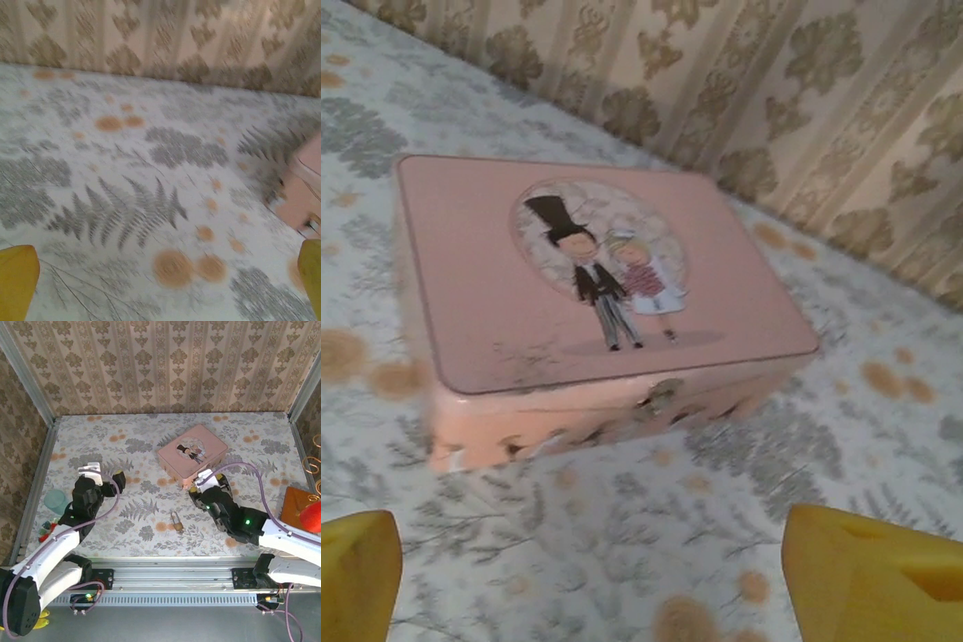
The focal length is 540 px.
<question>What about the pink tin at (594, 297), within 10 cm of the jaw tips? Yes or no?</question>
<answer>No</answer>
